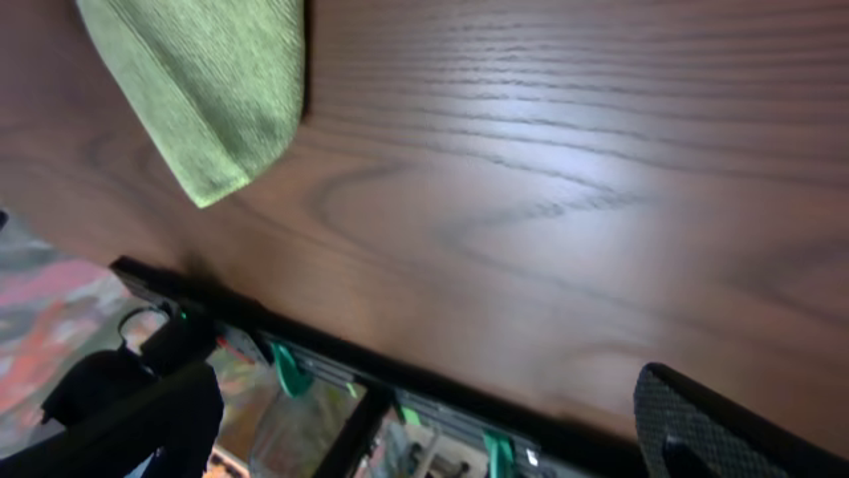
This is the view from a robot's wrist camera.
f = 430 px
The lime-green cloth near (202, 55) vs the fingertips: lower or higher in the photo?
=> higher
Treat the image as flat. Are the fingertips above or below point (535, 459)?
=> above
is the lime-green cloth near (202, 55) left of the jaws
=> yes
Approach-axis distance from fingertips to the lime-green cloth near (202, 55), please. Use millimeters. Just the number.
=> 146
